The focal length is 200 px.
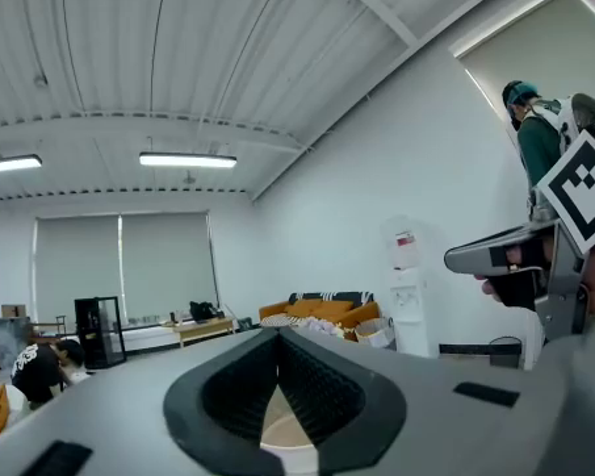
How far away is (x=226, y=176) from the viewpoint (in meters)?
3.335

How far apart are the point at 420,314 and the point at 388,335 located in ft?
1.052

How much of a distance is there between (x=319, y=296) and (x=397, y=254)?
1452mm

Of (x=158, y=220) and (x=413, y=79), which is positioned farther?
(x=158, y=220)

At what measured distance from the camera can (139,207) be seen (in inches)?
115.49

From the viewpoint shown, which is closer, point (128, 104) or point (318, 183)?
point (128, 104)

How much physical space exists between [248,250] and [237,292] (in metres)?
0.880

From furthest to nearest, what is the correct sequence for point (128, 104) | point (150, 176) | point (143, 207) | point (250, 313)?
point (250, 313) → point (143, 207) → point (150, 176) → point (128, 104)

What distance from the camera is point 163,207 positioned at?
317.7 centimetres

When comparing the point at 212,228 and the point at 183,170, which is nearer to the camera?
the point at 183,170

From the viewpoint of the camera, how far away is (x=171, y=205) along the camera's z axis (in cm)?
326.1

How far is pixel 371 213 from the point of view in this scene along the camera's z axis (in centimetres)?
211.7

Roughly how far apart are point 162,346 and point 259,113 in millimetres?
3831

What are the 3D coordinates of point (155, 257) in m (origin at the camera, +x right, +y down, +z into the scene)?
(-2.567, 0.372, 3.091)

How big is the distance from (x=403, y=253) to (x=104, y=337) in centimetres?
390.4

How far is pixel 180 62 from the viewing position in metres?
1.149

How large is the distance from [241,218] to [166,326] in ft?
8.232

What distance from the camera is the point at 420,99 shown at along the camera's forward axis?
1495 millimetres

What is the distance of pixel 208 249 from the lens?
3.656 meters

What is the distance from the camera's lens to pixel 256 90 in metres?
1.715

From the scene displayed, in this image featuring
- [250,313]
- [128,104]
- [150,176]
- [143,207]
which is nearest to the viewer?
[128,104]

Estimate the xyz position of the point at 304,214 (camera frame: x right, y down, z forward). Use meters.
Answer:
(0.102, -0.348, 3.001)

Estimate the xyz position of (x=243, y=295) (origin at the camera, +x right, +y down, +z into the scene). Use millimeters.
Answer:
(-1040, 1132, 3732)
